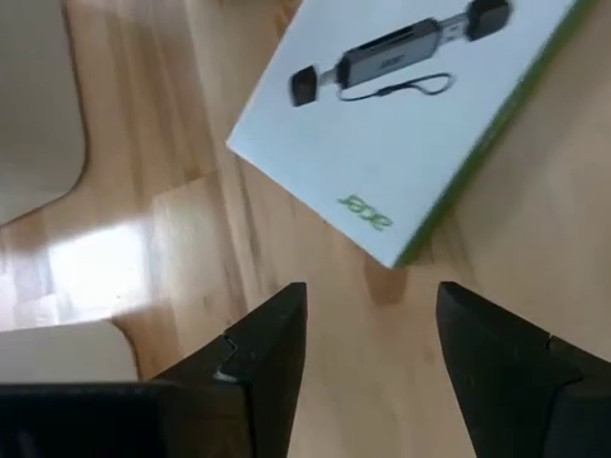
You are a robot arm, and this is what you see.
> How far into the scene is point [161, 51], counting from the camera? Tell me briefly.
The camera sees point [161, 51] at a depth of 21.1 cm.
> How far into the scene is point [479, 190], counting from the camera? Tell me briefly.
The camera sees point [479, 190] at a depth of 13.5 cm.
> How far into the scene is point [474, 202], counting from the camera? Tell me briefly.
The camera sees point [474, 202] at a depth of 13.6 cm.
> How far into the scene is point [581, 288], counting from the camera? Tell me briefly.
The camera sees point [581, 288] at a depth of 12.0 cm.
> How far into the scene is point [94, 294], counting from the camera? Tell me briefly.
The camera sees point [94, 294] at a depth of 23.3 cm.
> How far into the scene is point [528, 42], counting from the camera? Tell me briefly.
The camera sees point [528, 42] at a depth of 11.5 cm.
